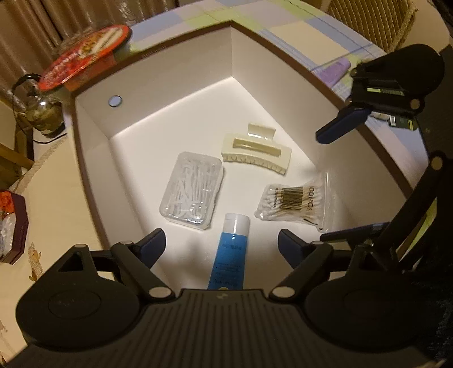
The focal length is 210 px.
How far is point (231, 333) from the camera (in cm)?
4.2
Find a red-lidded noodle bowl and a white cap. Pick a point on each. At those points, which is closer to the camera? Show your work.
Red-lidded noodle bowl: pixel (84, 57), depth ≈ 26.4 cm
White cap: pixel (237, 224), depth ≈ 22.1 cm
Comparison: 22.1 < 26.4
Closer: white cap
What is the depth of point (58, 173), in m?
0.586
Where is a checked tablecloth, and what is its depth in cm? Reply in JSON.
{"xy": [311, 30], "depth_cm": 41.0}
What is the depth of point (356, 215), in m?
0.226
